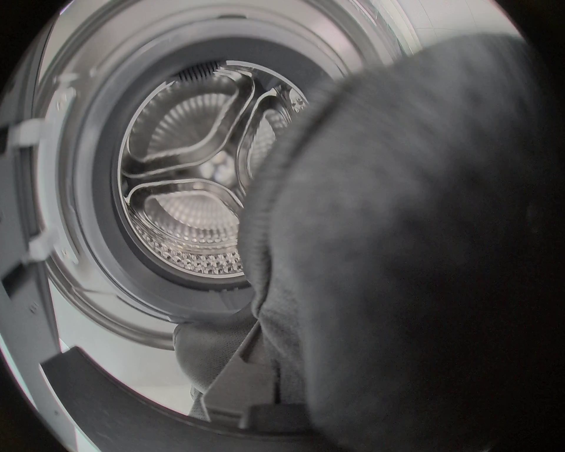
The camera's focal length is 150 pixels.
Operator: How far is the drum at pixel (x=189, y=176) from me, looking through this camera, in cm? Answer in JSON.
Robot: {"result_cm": 32.0}
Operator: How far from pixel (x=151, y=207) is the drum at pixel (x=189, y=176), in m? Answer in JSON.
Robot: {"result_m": 0.126}
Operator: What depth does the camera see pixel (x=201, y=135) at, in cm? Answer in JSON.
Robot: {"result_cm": 28.8}
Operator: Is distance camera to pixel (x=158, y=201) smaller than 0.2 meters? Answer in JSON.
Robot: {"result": false}
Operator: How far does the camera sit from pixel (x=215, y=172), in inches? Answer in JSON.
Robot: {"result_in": 13.5}
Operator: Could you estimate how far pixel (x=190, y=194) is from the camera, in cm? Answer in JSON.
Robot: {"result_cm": 34.6}
